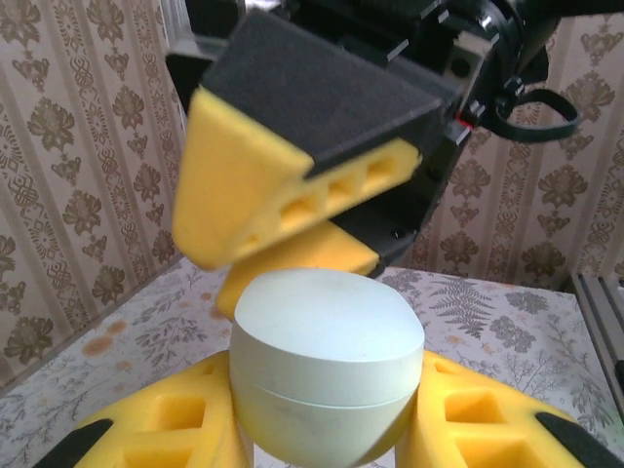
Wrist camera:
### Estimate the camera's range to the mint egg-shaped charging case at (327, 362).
61 millimetres.

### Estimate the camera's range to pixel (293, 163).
75 millimetres.

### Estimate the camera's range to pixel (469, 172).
639 millimetres.

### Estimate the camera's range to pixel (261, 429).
67 millimetres.

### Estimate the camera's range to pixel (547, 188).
608 millimetres.

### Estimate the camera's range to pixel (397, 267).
771 millimetres.

